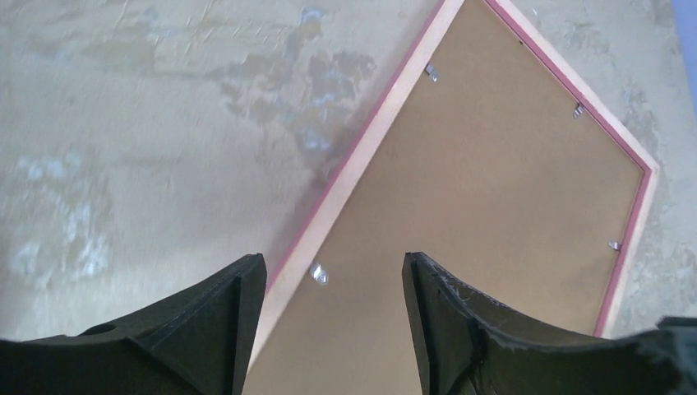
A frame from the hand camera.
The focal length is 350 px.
Find the real distance, not the image one, between the point at 229,194 and the point at 498,69.
about 0.281 meters
What's the camera's distance to the point at 498,69?
about 0.347 meters
is the point at 229,194 behind the point at 557,151 depth-wise
no
From where the camera is, is the point at 8,271 the more distant one compared to the point at 144,53?
no
Estimate how far from the lens the point at 95,20 is.
about 0.216 meters
Give me the depth of the point at 653,273.
about 0.431 meters
